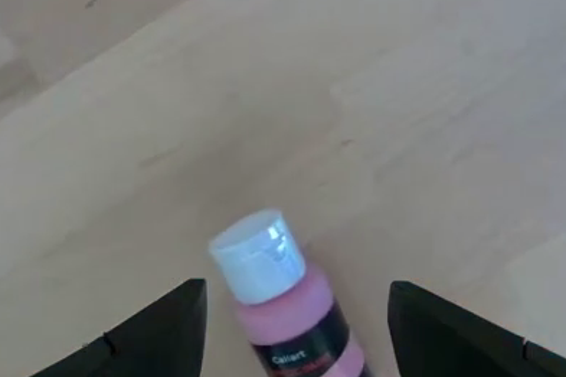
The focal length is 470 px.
the white cap at pixel column 257, row 255 less than 9.1 centimeters from the end effector fingertips
Reply YES or NO.
=> YES
the pink paint bottle at pixel column 303, row 359 less than 10 centimeters from the end effector fingertips
Reply YES or NO.
=> YES
